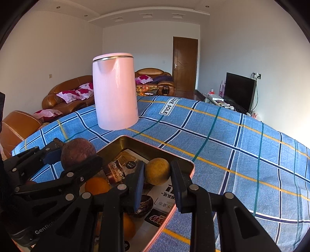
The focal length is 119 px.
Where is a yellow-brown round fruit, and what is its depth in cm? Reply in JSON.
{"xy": [157, 170], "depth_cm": 10.4}
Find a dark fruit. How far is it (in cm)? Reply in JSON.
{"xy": [143, 205], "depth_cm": 12.3}
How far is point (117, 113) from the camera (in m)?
0.314
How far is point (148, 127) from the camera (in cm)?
34.2
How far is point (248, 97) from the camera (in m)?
1.115
